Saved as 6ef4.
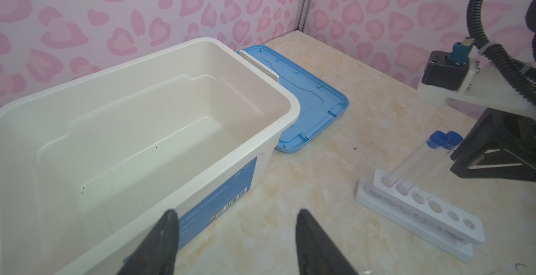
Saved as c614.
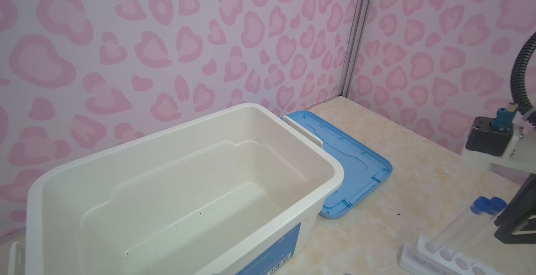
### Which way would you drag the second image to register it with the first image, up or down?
up

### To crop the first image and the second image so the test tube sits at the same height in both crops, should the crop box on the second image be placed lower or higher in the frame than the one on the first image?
lower

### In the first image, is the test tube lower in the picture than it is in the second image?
no

